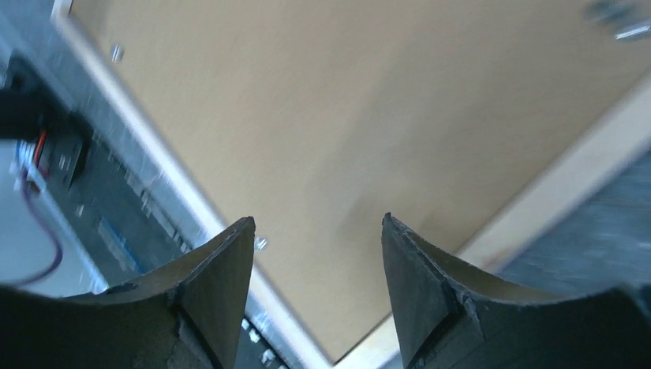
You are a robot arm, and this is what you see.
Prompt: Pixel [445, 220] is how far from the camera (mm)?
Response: It's about 177 mm away.

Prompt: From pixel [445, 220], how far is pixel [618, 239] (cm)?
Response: Roughly 7.0 cm in a straight line.

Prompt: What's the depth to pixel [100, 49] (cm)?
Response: About 31.7 cm from the camera.

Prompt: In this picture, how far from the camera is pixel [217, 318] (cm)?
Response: The camera is 9.3 cm from pixel [217, 318].

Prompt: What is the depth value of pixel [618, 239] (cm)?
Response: 14.4 cm from the camera.

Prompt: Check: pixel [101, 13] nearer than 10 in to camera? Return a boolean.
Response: false

